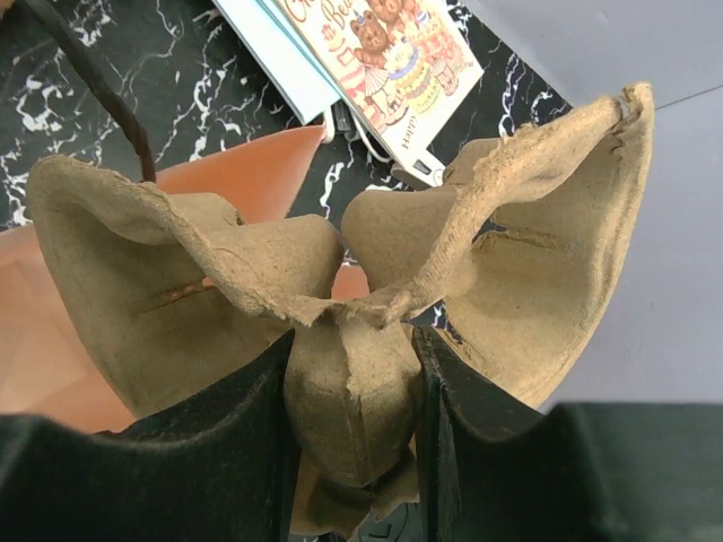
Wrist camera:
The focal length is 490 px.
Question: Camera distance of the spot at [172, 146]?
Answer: about 0.438 meters

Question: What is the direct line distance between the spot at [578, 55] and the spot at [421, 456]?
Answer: about 0.664 meters

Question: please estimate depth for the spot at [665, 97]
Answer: about 0.625 meters

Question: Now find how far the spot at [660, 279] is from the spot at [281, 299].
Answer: about 0.546 meters

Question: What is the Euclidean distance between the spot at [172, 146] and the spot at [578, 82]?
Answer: about 0.542 meters

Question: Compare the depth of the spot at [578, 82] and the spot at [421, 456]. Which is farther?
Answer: the spot at [578, 82]

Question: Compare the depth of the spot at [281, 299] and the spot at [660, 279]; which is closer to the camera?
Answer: the spot at [281, 299]

